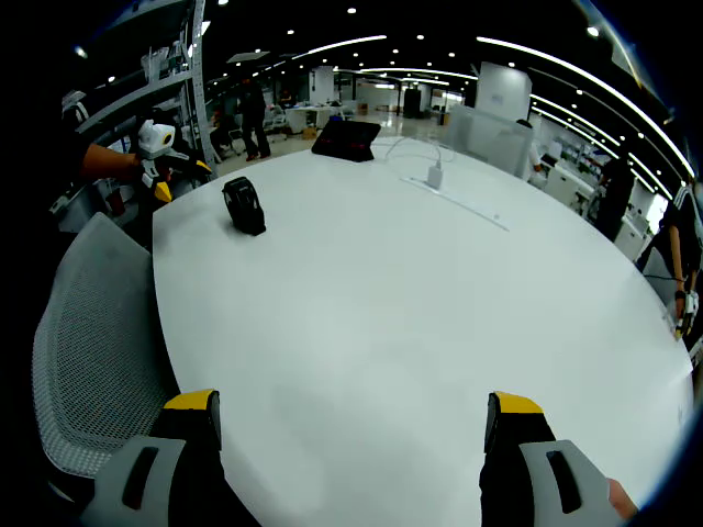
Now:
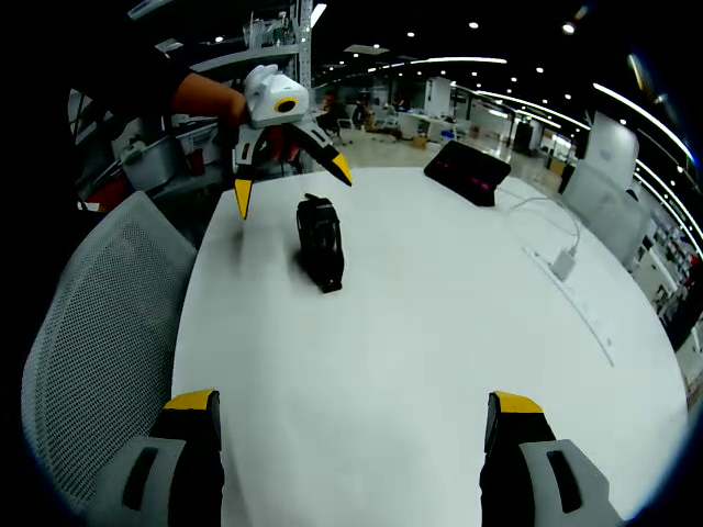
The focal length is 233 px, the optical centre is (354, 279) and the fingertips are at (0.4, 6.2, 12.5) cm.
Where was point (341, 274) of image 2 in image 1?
[263, 222]
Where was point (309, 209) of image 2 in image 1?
[233, 184]
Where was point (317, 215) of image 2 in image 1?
[239, 185]
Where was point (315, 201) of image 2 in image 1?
[235, 179]
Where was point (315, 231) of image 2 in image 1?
[240, 194]
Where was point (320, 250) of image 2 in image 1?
[245, 210]
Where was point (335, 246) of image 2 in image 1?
[255, 204]
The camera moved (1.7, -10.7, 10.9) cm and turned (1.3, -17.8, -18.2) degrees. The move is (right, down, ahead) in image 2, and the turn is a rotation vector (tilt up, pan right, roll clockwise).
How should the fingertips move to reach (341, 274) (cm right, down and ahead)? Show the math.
In image 1: (263, 222)
Lens distortion: too large to triangulate
Depth ≈ 27.6 cm
Right of the camera = (x - centre x) · depth / focal length = (341 - 354) · 27.6 / 233 = -1.5 cm
Down from the camera = (y - centre y) · depth / focal length = (274 - 279) · 27.6 / 233 = -0.6 cm
From the fingertips = (right, down, depth) - fingertips = (-1.5, -0.6, 27.6) - (0.4, 6.2, 12.5) = (-1.9, -6.8, 15.1) cm
Between the fingers? no
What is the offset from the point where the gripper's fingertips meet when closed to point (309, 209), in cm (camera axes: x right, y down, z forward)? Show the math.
In image 1: (233, 184)
Lens distortion: too large to triangulate
Depth ≈ 27.1 cm
Right of the camera ≈ -5.5 cm
Down from the camera ≈ -8.5 cm
From the fingertips = (right, down, depth) - fingertips = (-5.5, -8.5, 27.1) - (0.4, 6.2, 12.5) = (-5.9, -14.7, 14.6) cm
Between the fingers? no
